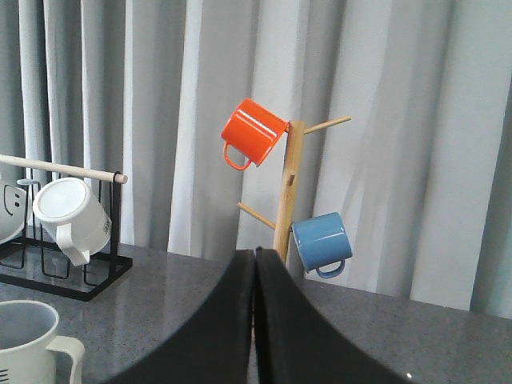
Give me the range from the camera to the cup seen at (322, 243). Measure in millimetres.

529

teleop here, will the cup seen at (322, 243) fit between the pads at 42 mm open?

No

